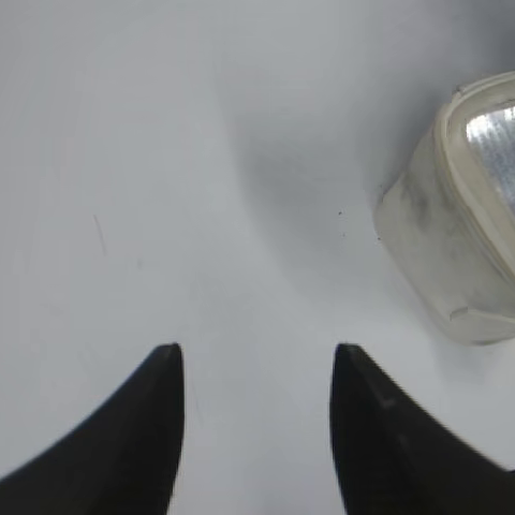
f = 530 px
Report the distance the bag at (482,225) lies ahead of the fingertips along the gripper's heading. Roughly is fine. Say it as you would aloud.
Six inches
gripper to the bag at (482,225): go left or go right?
Right
